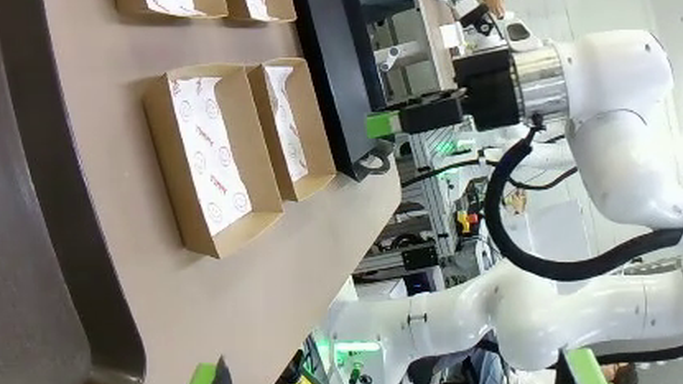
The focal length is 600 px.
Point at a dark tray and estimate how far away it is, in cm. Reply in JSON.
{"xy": [4, 345], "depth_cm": 24.7}
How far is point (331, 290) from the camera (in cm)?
69.0
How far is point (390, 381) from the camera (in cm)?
104.2
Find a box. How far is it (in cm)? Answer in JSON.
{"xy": [234, 98], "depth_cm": 52.8}
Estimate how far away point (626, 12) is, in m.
4.512
